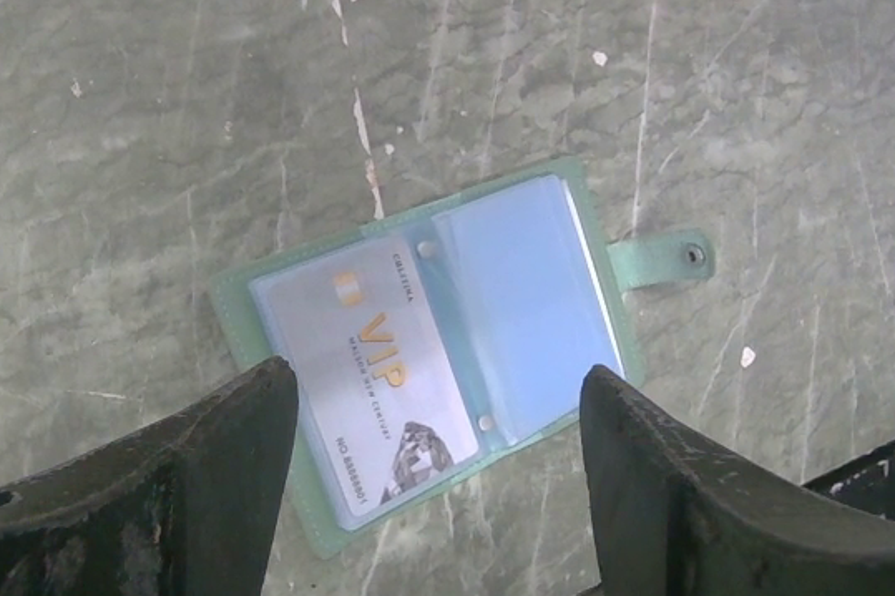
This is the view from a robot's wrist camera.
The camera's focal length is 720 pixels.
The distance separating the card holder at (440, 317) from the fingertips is 11.8 cm.
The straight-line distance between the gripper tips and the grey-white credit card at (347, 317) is 10.8 cm.
